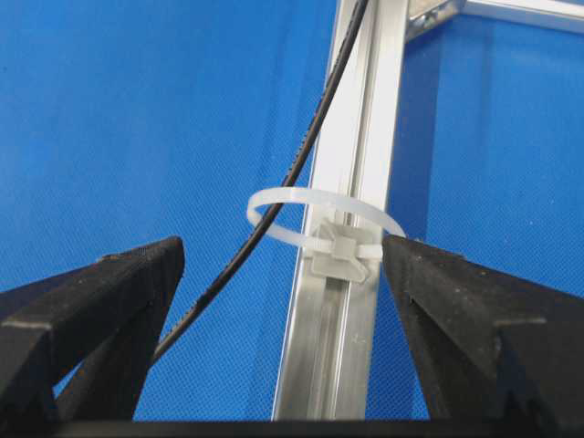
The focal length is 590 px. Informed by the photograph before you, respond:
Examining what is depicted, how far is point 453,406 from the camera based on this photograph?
11.6 cm

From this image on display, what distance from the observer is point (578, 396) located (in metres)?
0.078

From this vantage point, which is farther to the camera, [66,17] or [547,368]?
[66,17]

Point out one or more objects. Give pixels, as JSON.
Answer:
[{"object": "wire", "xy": [244, 254]}]

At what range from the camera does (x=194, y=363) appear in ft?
0.738

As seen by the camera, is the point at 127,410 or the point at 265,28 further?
the point at 265,28

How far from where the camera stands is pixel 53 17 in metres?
0.279

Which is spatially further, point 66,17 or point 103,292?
point 66,17

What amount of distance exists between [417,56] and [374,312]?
5.35 inches

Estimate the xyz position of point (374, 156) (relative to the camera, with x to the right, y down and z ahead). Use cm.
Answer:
(3.4, -2.8, 23.0)

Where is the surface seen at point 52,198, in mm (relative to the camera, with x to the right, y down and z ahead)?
(-98, -12, 246)

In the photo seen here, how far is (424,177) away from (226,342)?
110mm

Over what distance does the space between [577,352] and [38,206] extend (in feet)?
0.714

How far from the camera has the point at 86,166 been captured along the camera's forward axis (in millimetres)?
252

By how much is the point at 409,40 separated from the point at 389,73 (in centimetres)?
3.8

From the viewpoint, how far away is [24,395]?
7.9cm

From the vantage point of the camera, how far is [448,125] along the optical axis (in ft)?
0.880

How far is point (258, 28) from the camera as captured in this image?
0.283m
